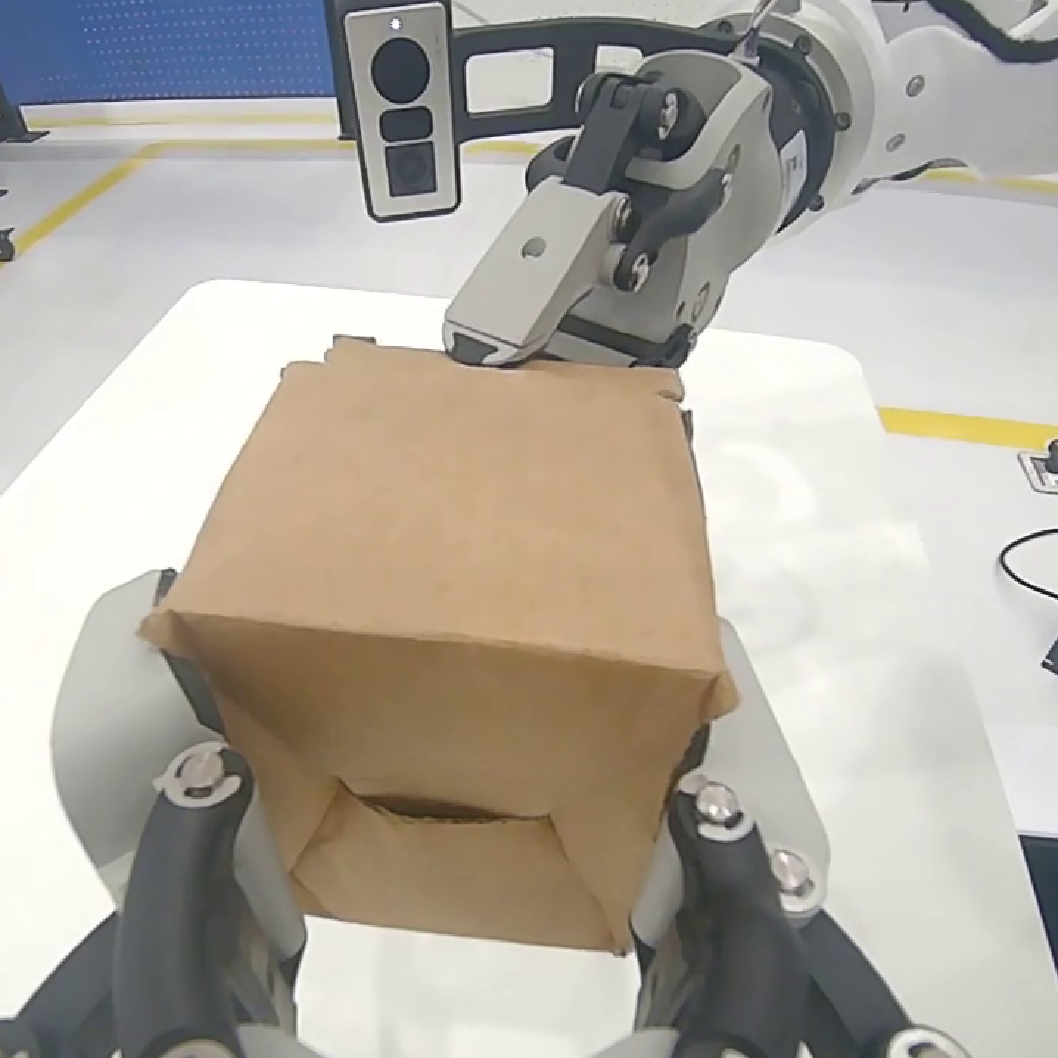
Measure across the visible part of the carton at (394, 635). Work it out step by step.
True span ≈ 8.0 cm
Endpoints: (153, 610), (730, 672)
Span in the image = √((730 - 153)² + (672 - 610)²) = 580 px
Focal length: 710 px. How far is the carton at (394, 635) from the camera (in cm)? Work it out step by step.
Depth = focal length · true span / span in the image = 710 · 8.0 / 580 = 9.8 cm
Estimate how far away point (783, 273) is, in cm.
197.9
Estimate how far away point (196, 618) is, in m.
0.10
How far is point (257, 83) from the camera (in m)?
2.68
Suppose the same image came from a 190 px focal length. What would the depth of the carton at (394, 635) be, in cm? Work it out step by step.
Depth = focal length · true span / span in the image = 190 · 8.0 / 580 = 2.6 cm
